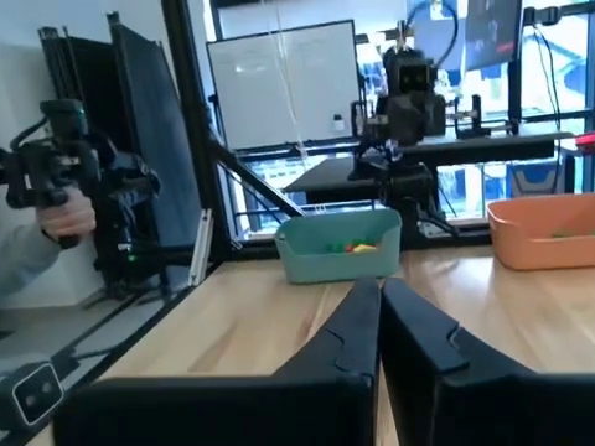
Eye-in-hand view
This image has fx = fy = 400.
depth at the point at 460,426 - 0.05 m
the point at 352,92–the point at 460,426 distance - 3.24 m
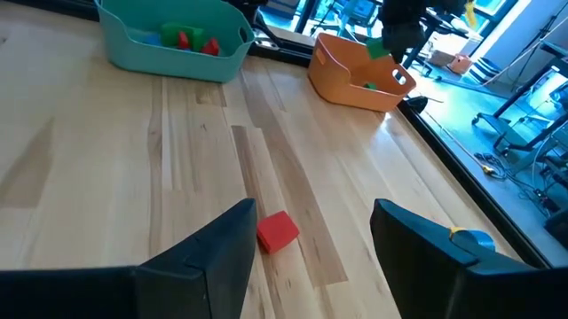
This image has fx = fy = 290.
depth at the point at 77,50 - 0.38 m
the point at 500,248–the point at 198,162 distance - 0.45 m
